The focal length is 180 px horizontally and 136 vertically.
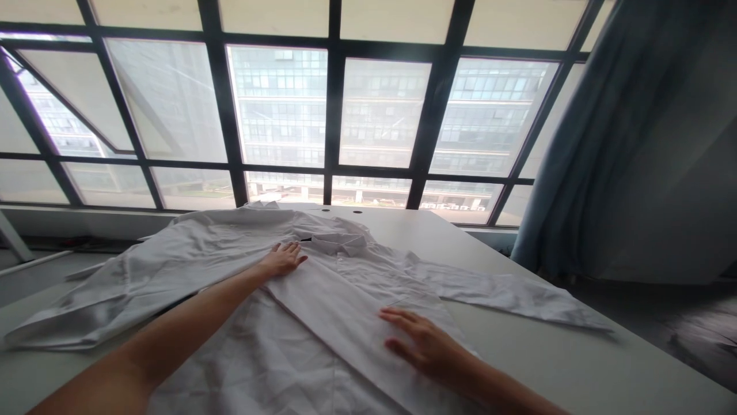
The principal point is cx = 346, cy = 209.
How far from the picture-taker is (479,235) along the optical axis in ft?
6.149

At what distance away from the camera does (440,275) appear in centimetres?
51.5

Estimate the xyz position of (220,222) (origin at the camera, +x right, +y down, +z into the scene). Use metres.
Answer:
(-0.494, 0.067, 0.724)

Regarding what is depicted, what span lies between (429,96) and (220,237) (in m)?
1.859

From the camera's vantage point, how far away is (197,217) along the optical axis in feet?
2.358

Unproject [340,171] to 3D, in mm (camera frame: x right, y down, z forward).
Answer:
(-51, -425, 1536)

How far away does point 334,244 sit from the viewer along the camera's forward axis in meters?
0.623

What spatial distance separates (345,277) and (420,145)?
1516mm

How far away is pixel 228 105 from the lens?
140.1cm

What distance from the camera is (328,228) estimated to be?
2.321ft

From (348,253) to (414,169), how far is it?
4.420 feet

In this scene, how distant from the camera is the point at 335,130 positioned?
145.7cm

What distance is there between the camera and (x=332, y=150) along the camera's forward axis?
1.508 m

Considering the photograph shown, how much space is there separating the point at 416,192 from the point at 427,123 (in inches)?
29.16

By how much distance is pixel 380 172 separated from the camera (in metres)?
1.608

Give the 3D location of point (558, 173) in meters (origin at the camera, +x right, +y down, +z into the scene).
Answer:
(1.658, -0.371, 1.444)

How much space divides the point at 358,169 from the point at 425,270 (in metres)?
1.236

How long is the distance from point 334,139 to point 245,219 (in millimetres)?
1131
